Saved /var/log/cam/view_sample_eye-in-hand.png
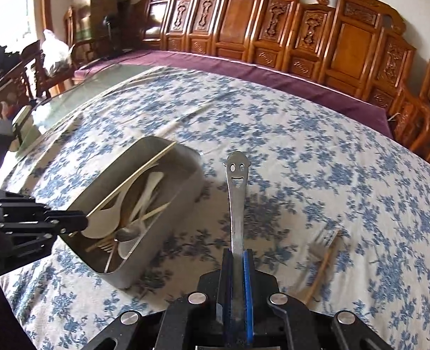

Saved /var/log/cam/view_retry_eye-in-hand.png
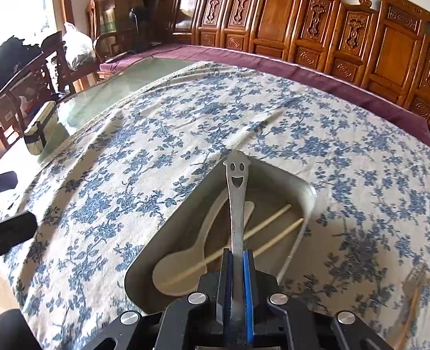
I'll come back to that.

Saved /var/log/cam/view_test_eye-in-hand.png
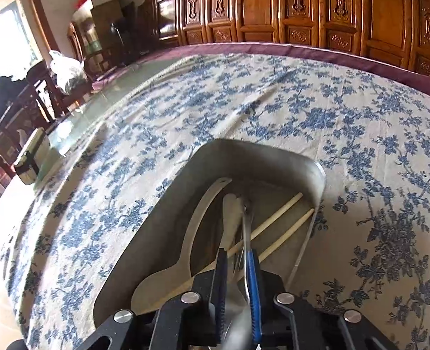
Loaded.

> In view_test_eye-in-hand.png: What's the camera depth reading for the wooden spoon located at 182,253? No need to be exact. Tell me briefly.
Depth: 18 cm.
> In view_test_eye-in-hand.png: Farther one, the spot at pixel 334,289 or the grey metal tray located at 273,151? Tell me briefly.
Looks like the grey metal tray located at 273,151.
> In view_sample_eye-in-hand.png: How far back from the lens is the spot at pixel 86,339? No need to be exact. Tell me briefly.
Depth: 17 cm.
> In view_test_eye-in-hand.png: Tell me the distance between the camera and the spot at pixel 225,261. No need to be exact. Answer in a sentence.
I'd say 10 cm.
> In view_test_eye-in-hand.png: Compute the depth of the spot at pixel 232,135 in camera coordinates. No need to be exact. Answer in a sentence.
It's roughly 30 cm from the lens.
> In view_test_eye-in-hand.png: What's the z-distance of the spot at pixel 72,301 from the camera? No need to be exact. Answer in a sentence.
That's 18 cm.
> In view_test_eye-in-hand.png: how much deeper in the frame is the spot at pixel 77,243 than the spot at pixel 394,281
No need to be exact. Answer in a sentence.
It's 11 cm deeper.
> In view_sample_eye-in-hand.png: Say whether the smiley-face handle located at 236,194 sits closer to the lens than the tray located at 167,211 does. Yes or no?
yes
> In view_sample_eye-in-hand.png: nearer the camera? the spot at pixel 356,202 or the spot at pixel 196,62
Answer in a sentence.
The spot at pixel 356,202 is in front.
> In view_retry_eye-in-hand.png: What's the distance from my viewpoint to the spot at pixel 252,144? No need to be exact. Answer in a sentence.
It's roughly 37 cm from the lens.
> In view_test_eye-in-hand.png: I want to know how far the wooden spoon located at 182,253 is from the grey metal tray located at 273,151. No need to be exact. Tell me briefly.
Straight line: 12 cm.
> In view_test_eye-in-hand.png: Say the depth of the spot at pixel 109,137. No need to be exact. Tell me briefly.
Around 40 cm.
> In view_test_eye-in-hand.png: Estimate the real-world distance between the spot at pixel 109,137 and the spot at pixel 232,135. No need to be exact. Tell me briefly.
Roughly 26 cm in a straight line.
